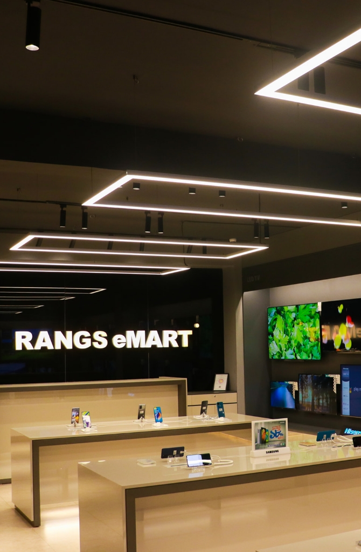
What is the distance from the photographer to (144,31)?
3699 millimetres

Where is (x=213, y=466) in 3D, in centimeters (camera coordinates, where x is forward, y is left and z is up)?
(416, -23, -136)

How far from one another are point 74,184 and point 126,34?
9.24 ft

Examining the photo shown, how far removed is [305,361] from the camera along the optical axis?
955 cm

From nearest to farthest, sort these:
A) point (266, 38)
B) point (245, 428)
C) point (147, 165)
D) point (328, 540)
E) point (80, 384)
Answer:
point (328, 540), point (266, 38), point (147, 165), point (245, 428), point (80, 384)

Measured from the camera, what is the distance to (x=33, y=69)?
4.15 meters

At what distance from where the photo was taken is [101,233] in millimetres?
9539

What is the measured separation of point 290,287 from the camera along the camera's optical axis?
1012 centimetres

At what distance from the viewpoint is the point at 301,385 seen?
9.30 metres

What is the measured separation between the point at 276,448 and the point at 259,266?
5.75 meters

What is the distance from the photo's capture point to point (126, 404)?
8227 mm

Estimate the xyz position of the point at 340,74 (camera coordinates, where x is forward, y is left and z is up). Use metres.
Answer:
(4.35, -1.19, 1.50)

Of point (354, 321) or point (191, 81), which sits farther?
point (354, 321)

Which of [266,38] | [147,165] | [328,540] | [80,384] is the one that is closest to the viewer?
[328,540]

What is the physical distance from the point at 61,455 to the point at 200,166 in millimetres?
3475

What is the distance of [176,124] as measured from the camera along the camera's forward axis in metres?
5.25

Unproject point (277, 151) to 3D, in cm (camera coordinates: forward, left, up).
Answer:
(596, -99, 127)

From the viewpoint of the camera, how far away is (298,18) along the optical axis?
364 centimetres

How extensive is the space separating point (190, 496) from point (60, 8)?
10.3ft

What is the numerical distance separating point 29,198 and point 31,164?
222 centimetres

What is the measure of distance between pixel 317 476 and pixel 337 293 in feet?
16.4

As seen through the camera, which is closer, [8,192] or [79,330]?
[8,192]

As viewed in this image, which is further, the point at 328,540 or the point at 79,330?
the point at 79,330
